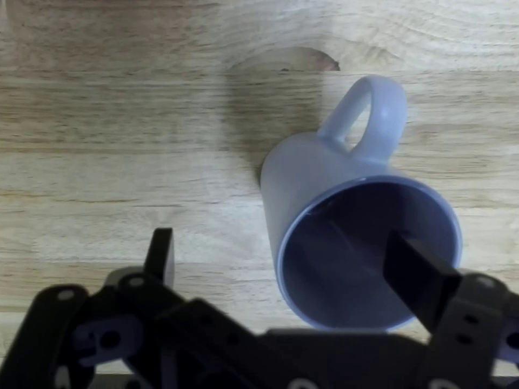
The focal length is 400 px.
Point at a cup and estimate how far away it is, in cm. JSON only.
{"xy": [327, 212], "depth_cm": 29.8}
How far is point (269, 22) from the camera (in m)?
0.26
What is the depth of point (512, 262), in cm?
32.9
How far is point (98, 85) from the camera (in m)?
0.28
